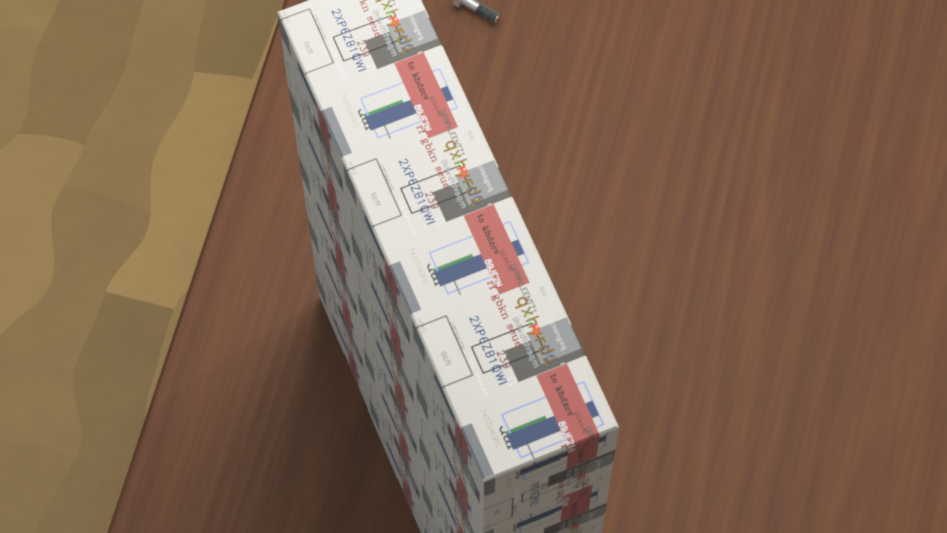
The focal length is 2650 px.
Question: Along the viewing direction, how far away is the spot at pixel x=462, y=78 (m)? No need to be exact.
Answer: 1.3 m

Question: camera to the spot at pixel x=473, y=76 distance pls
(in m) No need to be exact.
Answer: 1.3 m

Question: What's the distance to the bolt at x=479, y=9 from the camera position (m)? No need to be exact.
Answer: 1.3 m

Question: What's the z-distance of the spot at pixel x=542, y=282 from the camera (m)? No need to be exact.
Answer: 0.9 m

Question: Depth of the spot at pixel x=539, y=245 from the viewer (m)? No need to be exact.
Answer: 1.3 m

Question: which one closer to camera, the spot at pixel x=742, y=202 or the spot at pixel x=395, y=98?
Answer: The spot at pixel x=395, y=98

